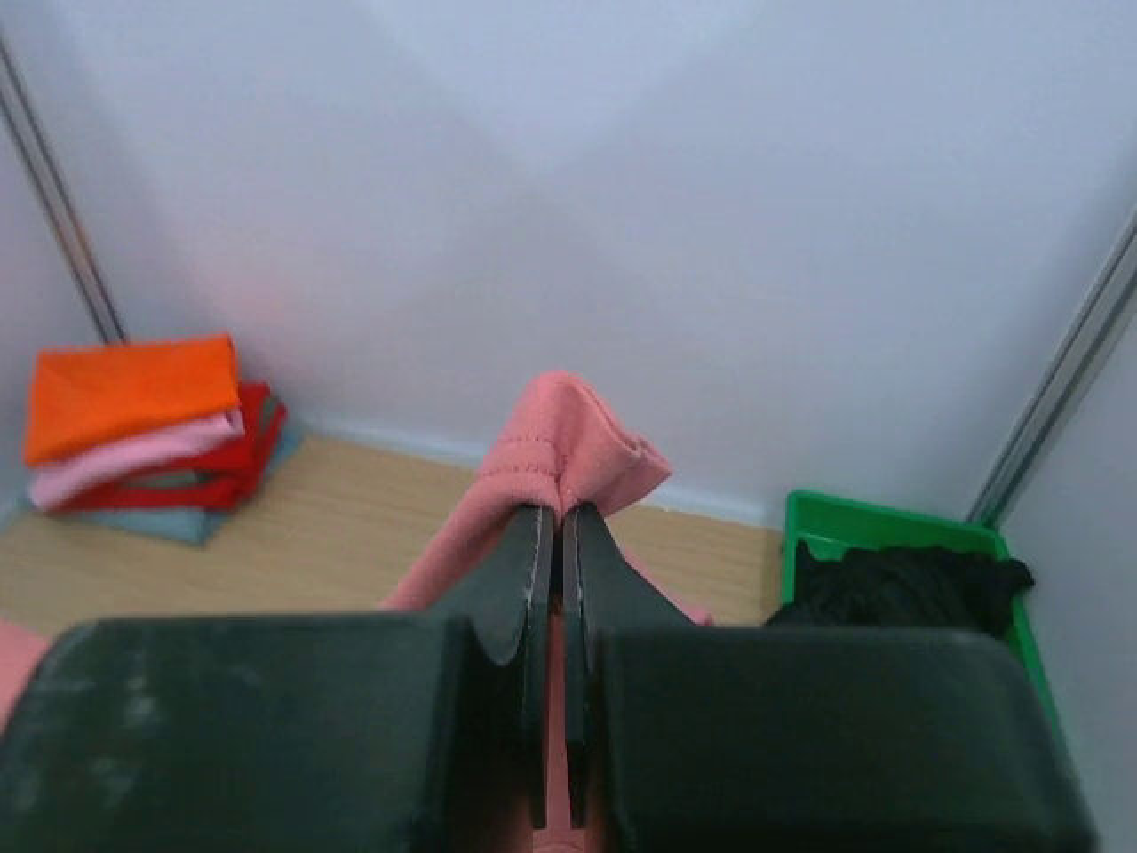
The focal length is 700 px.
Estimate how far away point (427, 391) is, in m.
0.932
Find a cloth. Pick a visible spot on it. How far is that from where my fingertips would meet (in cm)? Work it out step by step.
Where the fingertips would meet: pixel (558, 509), depth ~ 14.9 cm
Cloth: pixel (96, 395), depth ~ 80.1 cm
Forward = object depth - fingertip depth = 80.1 - 14.9 = 65.2 cm
Right of the fingertips ~ -54.9 cm
Down from the fingertips ~ -5.3 cm
Straight-line distance = sqrt(forward**2 + right**2 + down**2) = sqrt(65.2**2 + (-54.9)**2 + (-5.3)**2) = 85.4 cm
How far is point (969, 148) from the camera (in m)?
0.605
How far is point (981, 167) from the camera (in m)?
0.612
